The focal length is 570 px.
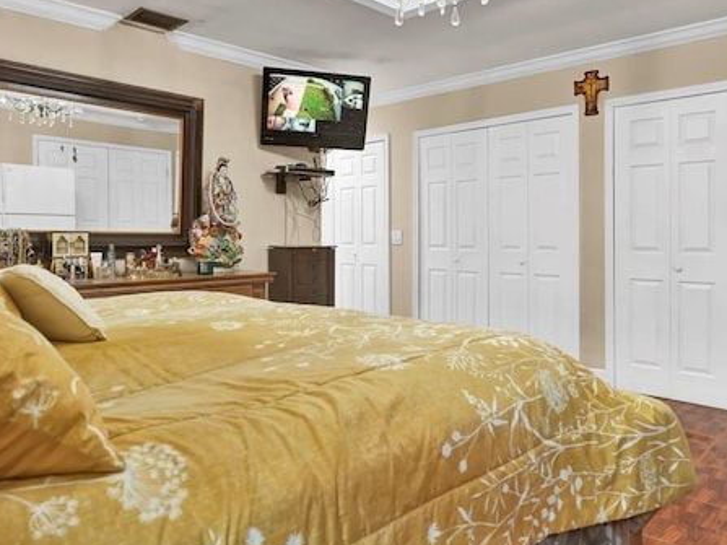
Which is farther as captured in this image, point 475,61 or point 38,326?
point 475,61

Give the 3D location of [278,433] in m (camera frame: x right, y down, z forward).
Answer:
(-0.13, 0.26, 0.94)

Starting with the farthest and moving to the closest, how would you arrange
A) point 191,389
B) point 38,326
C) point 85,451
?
1. point 38,326
2. point 191,389
3. point 85,451

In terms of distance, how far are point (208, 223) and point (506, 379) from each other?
312cm

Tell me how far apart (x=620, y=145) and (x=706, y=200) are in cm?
70

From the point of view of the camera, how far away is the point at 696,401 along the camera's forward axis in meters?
3.65

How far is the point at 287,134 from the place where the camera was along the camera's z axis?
4.38 metres

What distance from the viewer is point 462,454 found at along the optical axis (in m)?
1.14

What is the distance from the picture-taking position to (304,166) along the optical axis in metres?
4.51

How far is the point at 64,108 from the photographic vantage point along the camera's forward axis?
139 inches

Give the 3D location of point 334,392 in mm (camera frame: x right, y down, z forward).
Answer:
(-53, 224, 1082)

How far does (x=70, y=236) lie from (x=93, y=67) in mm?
1072

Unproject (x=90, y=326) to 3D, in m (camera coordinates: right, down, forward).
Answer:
(-0.68, 0.13, 1.49)

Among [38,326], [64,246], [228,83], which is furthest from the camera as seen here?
[228,83]

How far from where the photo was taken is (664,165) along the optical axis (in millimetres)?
3716

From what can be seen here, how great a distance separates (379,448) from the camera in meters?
1.02

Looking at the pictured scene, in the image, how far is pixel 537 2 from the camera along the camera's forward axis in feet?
10.6

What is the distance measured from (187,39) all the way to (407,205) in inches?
90.8

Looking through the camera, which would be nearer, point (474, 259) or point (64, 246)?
point (64, 246)

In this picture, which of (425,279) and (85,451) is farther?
(425,279)

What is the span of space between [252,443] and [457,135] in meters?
4.34

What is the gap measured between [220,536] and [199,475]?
0.28ft

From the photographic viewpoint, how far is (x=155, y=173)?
3.92 meters
